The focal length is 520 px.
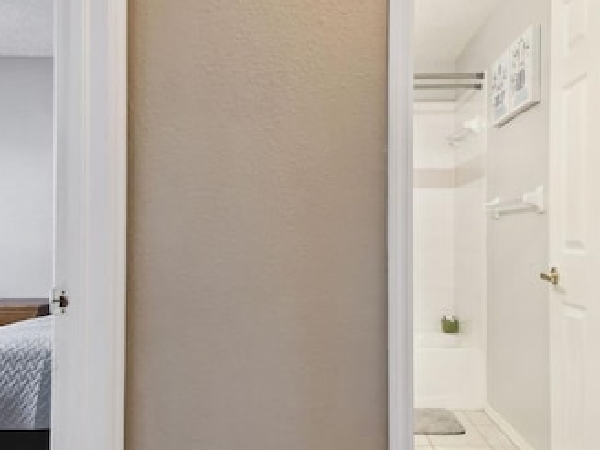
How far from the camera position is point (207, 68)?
1.11 metres

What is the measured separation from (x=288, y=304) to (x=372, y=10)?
64 cm

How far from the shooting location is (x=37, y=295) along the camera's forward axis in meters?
4.05

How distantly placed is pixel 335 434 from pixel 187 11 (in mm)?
932

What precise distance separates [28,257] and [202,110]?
3514 millimetres

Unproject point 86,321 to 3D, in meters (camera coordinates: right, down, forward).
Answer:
(-0.41, 0.19, 1.03)

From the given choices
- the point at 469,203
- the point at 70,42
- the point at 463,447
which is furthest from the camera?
the point at 469,203

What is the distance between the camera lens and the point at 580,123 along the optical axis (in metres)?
1.71

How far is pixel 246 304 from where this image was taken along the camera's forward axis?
3.56ft

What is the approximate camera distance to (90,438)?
103 centimetres

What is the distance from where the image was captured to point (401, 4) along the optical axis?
1091mm

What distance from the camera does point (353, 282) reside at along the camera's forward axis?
1.09 metres

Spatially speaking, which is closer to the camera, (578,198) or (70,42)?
(70,42)

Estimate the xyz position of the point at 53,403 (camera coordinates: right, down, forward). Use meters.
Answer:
(-0.48, 0.35, 1.04)

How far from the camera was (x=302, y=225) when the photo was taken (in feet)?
3.59

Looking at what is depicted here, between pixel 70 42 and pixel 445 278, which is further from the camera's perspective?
pixel 445 278

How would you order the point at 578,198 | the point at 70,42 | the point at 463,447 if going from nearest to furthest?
the point at 70,42 < the point at 578,198 < the point at 463,447

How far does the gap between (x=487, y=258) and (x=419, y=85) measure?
4.15ft

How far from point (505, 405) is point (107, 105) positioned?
2.55 m

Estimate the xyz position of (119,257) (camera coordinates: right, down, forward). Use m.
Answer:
(-0.36, 0.07, 1.06)

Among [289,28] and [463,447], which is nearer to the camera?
[289,28]

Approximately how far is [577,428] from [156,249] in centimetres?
147

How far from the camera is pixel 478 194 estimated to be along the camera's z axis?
3.41 metres
